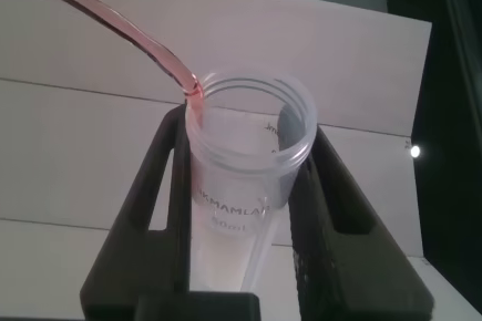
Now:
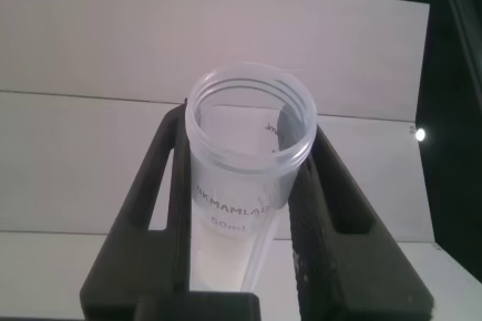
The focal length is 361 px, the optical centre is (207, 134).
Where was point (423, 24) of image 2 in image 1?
[424, 42]
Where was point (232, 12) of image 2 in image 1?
[238, 18]
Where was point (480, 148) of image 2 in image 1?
[473, 168]
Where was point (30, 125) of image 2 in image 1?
[32, 116]
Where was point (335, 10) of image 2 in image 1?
[339, 23]
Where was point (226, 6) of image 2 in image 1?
[233, 11]
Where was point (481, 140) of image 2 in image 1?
[475, 160]
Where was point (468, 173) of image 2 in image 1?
[460, 192]
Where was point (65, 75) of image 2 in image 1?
[70, 69]
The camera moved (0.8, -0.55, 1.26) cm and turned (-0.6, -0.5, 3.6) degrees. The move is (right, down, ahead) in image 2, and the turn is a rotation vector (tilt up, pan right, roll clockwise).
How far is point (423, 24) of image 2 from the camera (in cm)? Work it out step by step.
Same point in image 1: (424, 42)
Lens distortion: small
Corrected for the turn = (424, 42) rotated by (0.6, 0.5, -3.6) degrees = (423, 24)
Parallax in x = 423 - 423 = 0 px, too small to triangulate
Estimated depth ≈ 119.8 cm
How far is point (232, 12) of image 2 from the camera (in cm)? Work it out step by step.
Same point in image 1: (238, 18)
Lens distortion: small
Corrected for the turn = (238, 18) rotated by (0.6, 0.5, -3.6) degrees = (234, 12)
Parallax in x = 234 - 232 = 2 px, too small to triangulate
Estimated depth ≈ 111.5 cm
